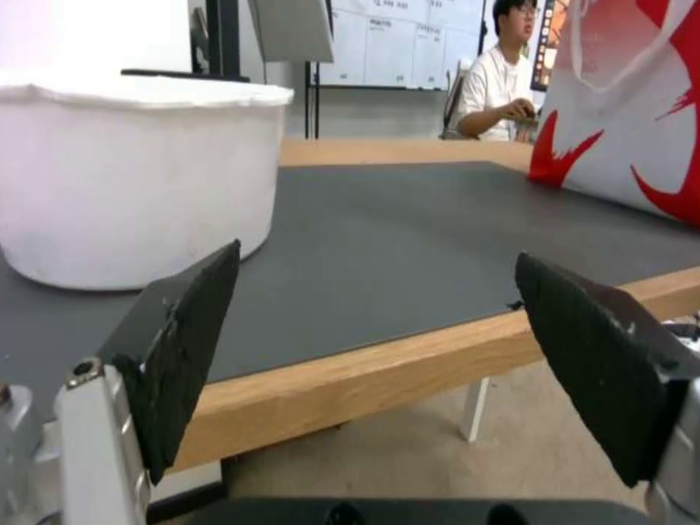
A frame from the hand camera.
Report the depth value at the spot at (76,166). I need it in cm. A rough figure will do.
20

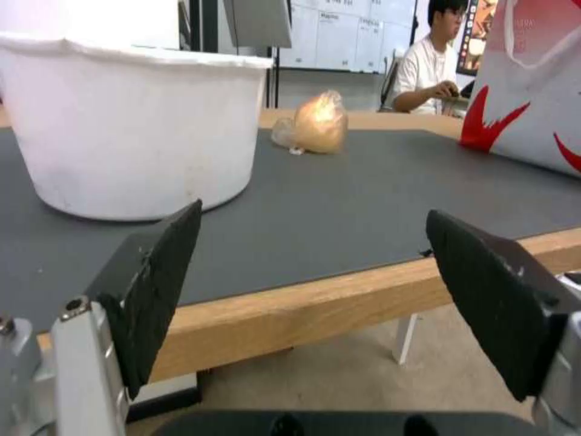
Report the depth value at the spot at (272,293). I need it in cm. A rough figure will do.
20

